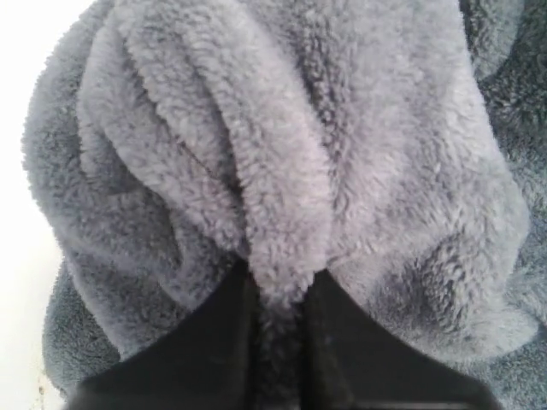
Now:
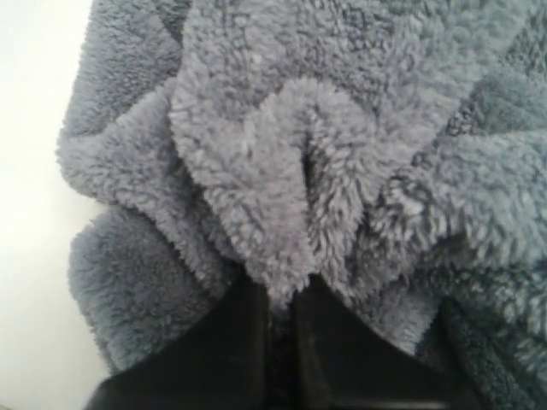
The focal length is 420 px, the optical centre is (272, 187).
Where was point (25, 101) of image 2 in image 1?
out of view
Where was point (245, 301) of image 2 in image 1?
on the gripper
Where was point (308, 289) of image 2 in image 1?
on the gripper
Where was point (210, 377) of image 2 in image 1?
on the gripper
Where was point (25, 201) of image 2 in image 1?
out of view
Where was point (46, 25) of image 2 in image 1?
out of view
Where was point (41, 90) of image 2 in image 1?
out of view
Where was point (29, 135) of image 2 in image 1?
out of view
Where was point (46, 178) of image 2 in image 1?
out of view
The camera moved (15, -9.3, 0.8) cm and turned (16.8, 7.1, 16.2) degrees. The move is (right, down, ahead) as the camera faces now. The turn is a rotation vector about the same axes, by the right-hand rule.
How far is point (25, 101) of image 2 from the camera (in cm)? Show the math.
In image 1: out of view, so can't triangulate
Depth by eye ~ 24.1 cm
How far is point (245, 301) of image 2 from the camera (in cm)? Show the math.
In image 1: it moves with the camera, so can't triangulate
Depth by eye ~ 9.0 cm
